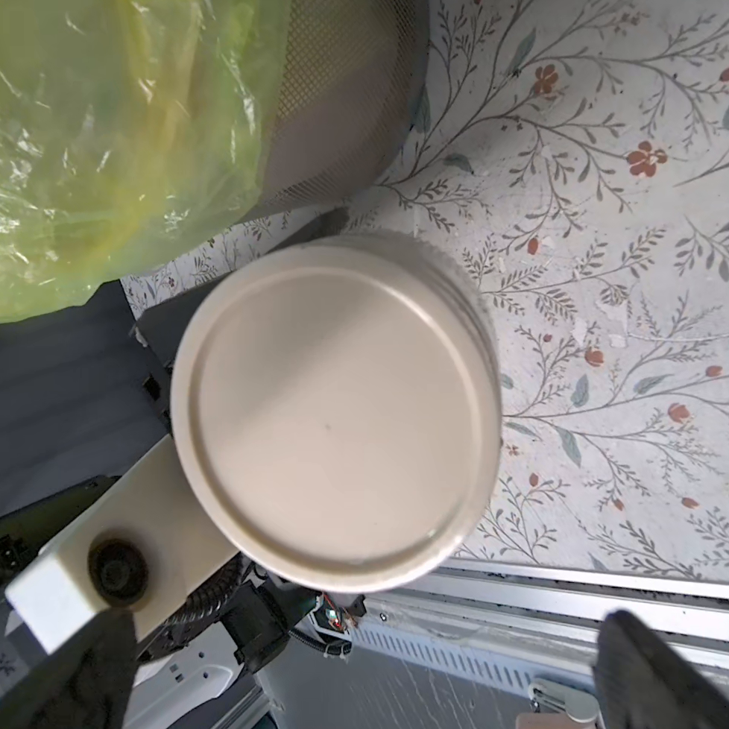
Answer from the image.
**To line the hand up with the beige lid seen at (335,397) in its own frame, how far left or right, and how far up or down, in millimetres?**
left 9 mm and up 29 mm

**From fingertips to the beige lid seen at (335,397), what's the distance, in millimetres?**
~46 mm

